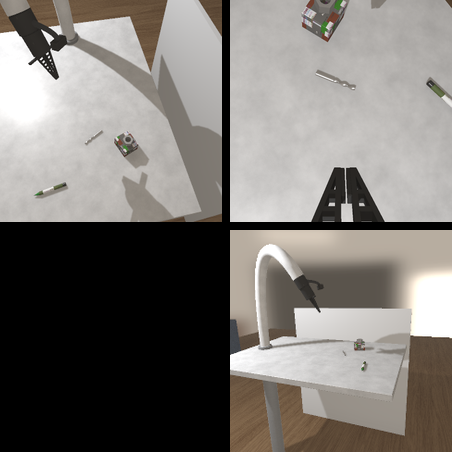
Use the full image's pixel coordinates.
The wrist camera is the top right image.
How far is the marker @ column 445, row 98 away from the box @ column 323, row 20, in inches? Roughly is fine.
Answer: 11 in
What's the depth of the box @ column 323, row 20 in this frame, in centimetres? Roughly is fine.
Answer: 35 cm
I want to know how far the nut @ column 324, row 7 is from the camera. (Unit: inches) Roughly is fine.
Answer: 13 in
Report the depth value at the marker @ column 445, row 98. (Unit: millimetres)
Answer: 407 mm
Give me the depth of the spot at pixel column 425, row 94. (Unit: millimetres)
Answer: 413 mm
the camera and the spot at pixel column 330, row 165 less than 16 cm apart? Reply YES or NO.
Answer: NO
